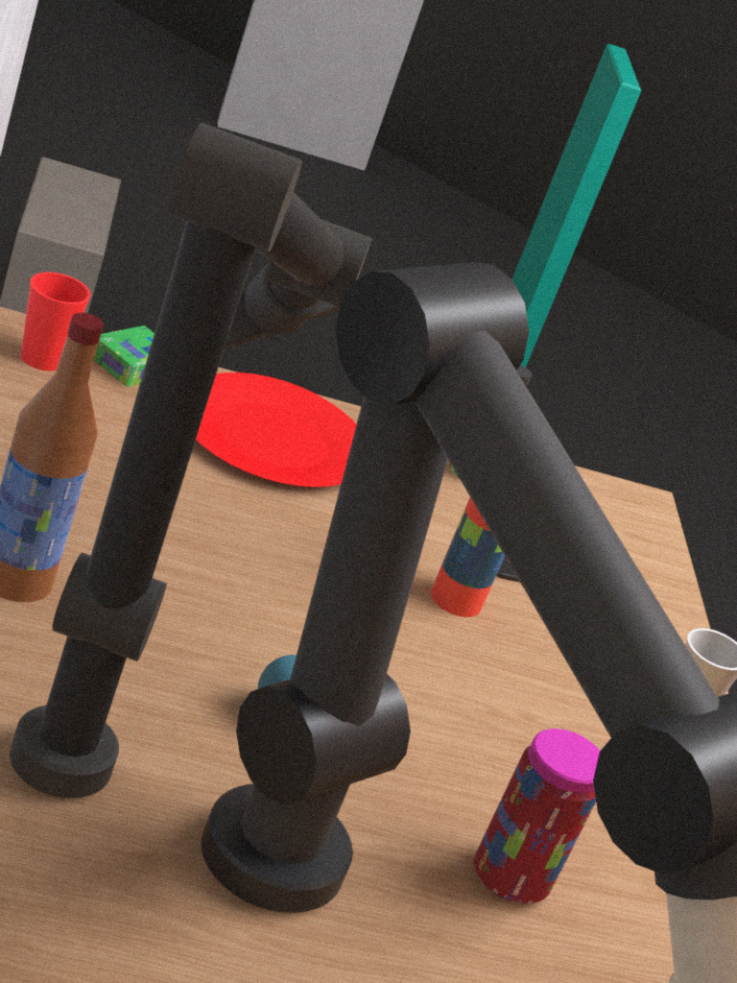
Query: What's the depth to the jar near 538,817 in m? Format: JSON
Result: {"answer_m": 1.72}
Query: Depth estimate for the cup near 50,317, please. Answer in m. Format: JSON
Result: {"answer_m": 2.25}
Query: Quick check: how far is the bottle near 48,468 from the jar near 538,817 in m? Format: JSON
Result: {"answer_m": 0.56}
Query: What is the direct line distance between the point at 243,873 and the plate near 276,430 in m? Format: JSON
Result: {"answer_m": 0.80}
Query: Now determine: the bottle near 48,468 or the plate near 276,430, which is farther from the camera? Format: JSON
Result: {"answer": "plate"}
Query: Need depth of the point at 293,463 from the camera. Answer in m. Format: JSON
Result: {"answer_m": 2.29}
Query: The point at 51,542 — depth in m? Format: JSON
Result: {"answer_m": 1.89}
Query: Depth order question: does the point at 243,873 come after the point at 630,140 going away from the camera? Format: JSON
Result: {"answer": false}
